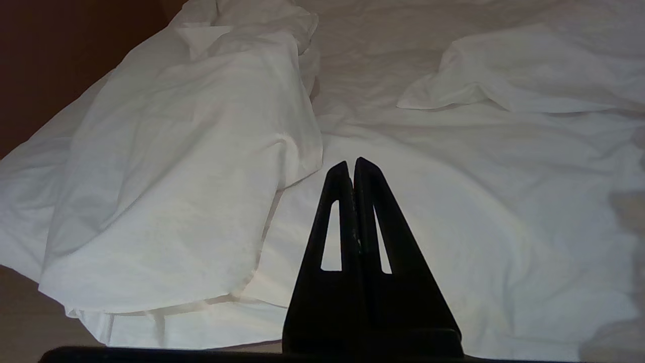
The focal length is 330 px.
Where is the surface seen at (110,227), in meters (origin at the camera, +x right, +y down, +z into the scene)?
(-0.232, 0.045, 0.354)

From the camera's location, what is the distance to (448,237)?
372 millimetres

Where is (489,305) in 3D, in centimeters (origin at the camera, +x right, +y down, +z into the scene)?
(17.6, 12.6, 34.8)

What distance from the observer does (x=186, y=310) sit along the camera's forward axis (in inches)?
14.64

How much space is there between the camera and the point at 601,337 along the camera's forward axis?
1.031 ft

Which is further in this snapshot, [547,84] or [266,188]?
[547,84]

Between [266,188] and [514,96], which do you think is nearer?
[266,188]

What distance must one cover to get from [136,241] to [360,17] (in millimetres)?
751

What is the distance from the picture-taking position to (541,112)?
0.44 meters

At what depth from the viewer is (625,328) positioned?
1.025ft

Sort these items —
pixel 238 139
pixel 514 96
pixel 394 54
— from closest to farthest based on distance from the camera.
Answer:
pixel 238 139 → pixel 514 96 → pixel 394 54

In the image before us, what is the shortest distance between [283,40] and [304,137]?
111 millimetres

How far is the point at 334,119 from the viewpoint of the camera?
49.7 cm

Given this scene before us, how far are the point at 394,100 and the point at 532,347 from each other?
36.7 centimetres

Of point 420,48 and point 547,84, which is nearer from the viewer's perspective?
point 547,84

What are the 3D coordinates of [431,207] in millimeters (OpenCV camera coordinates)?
(128, 26, 391)

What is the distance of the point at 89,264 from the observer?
0.35 m

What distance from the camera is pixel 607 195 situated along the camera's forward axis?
37.3cm

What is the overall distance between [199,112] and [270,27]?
0.13 meters

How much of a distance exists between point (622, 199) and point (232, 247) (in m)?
0.44

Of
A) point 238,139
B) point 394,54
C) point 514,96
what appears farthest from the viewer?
point 394,54

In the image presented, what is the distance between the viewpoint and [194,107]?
359mm

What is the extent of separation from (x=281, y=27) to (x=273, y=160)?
6.30 inches
